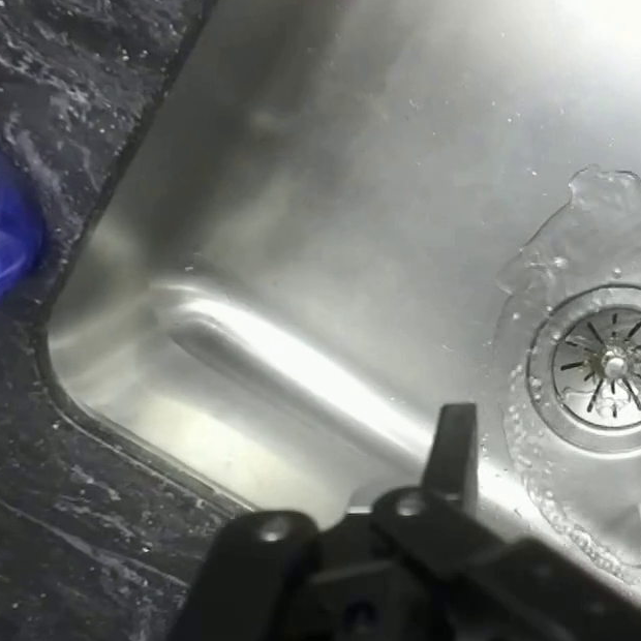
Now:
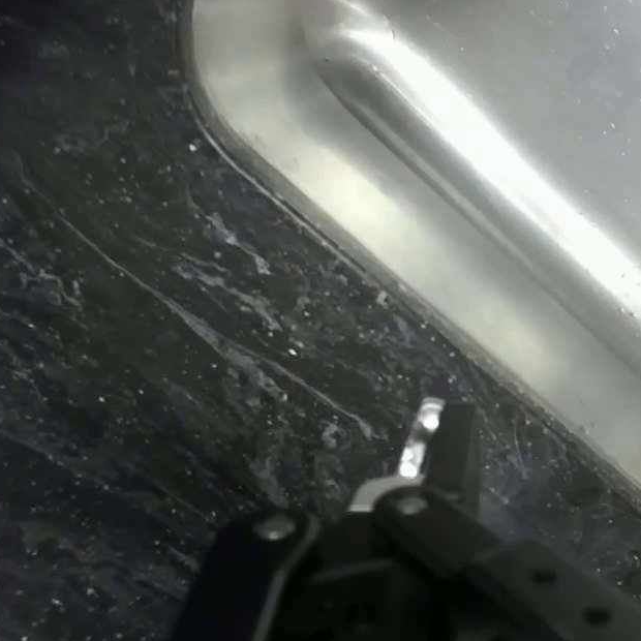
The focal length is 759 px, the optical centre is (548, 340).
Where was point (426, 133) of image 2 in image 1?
[257, 363]
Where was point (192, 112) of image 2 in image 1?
[53, 404]
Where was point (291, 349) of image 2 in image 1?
[143, 548]
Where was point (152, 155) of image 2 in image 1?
[29, 434]
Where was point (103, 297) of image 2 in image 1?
[8, 532]
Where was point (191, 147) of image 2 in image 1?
[54, 426]
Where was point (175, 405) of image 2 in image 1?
[68, 601]
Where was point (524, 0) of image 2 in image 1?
[317, 258]
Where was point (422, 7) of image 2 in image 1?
[243, 275]
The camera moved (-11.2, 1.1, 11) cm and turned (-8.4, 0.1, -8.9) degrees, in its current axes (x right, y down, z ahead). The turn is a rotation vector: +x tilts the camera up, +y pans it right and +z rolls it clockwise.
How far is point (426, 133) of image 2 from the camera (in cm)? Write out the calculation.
Same point in image 1: (257, 363)
Lens distortion: small
Without the rotation = (257, 363) rotated by (8.4, -0.1, 8.9) degrees = (261, 206)
Parallax in x = 261 - 426 = -165 px
Pixels from centre = 261 - 548 = -287 px
Depth = (focal length * move right - pixels from centre * move ahead) / parallax = (759 * (-11.2) - (-287) * 11) / (-165) = (-8500.8 - (-3157)) / (-165) = -5343.8 / (-165) = 32.4 cm
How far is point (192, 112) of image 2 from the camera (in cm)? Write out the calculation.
Same point in image 1: (53, 404)
Lens distortion: small
Without the rotation = (53, 404) rotated by (8.4, -0.1, 8.9) degrees = (53, 215)
Parallax in x = 53 - 192 = -139 px
Pixels from centre = 53 - 548 = -495 px
Depth = (focal length * move right - pixels from centre * move ahead) / parallax = (759 * (-11.2) - (-495) * 11) / (-139) = (-8500.8 - (-5445)) / (-139) = -3055.8 / (-139) = 22.0 cm
